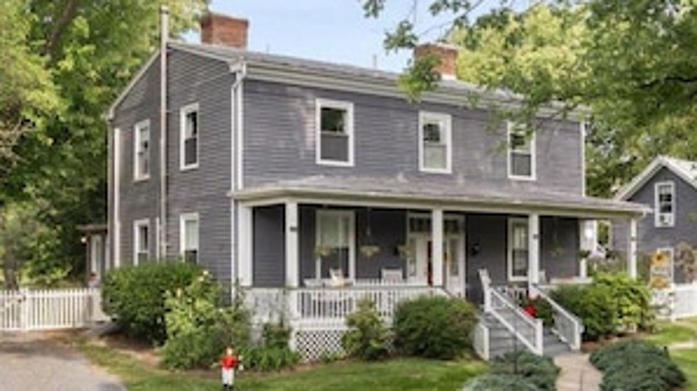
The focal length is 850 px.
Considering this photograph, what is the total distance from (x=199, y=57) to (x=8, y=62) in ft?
13.9

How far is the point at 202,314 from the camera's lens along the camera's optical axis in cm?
1841

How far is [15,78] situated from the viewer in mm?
20144

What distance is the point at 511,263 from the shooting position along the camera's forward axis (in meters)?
22.9

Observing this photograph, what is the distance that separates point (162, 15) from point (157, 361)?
399 inches

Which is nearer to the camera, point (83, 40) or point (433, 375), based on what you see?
point (433, 375)

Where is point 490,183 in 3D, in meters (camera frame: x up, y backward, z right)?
(0.31, -22.63, 3.81)

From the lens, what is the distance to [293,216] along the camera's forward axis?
18619mm

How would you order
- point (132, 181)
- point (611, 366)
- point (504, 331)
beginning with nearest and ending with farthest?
point (611, 366) → point (504, 331) → point (132, 181)

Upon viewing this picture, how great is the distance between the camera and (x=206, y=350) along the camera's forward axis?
17.0 metres

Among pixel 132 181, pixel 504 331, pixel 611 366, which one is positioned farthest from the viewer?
pixel 132 181

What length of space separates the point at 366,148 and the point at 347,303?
4454 mm

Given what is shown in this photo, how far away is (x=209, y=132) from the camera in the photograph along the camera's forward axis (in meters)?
21.2

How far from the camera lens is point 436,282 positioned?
1960 cm

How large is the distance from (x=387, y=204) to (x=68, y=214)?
20577mm

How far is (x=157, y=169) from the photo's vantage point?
23.7 metres

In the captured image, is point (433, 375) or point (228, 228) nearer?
point (433, 375)

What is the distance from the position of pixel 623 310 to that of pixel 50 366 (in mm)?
12840

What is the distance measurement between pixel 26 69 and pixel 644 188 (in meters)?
22.2

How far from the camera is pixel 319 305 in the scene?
59.7 feet

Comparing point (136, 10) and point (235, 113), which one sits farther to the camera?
point (136, 10)

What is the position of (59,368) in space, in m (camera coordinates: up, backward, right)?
(-3.35, -16.97, -5.47)

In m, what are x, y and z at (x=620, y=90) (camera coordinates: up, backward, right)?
(1.32, -10.39, 3.40)
